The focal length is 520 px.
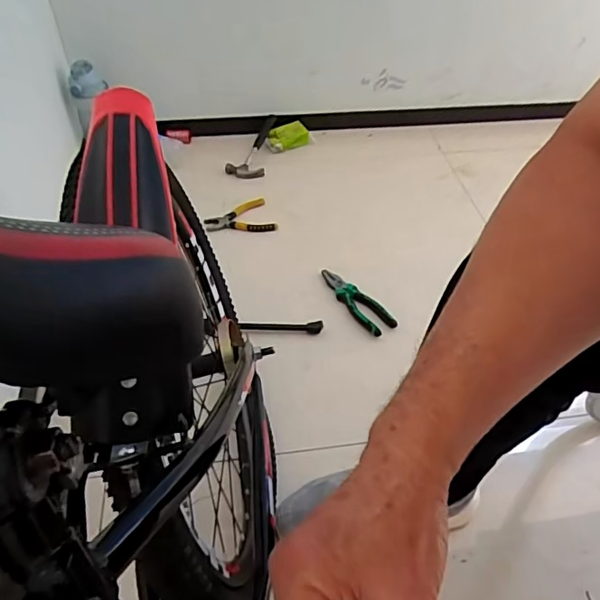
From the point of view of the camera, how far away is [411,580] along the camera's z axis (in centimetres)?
24.1

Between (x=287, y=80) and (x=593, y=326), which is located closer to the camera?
(x=593, y=326)

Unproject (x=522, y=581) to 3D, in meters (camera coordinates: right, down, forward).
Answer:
(0.295, 0.372, 0.692)

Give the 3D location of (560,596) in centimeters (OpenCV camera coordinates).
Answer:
(34.0, 38.7, 68.2)

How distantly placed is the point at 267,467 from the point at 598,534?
0.545 meters

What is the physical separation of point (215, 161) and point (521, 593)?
1061mm

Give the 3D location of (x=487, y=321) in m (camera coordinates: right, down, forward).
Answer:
(0.102, 0.012, 0.284)

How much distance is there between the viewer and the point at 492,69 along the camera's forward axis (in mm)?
1528

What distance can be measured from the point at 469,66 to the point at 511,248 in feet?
4.713

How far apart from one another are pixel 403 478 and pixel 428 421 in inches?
1.27

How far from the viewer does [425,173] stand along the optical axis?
1.357m

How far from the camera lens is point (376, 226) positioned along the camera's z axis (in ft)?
4.188

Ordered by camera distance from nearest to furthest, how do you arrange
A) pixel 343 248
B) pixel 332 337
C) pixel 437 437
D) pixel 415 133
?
1. pixel 437 437
2. pixel 332 337
3. pixel 343 248
4. pixel 415 133

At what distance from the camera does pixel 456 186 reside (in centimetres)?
133.0

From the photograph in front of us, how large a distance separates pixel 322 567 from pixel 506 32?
1.596m

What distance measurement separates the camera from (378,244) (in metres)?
1.246

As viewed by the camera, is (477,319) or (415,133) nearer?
(477,319)

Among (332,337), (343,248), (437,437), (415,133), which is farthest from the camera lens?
(415,133)

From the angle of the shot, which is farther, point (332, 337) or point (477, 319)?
point (332, 337)

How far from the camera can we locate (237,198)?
1230 mm

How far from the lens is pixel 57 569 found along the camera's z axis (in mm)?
176

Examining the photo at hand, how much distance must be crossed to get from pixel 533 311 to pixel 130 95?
34.5 centimetres

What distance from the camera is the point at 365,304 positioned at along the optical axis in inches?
39.08
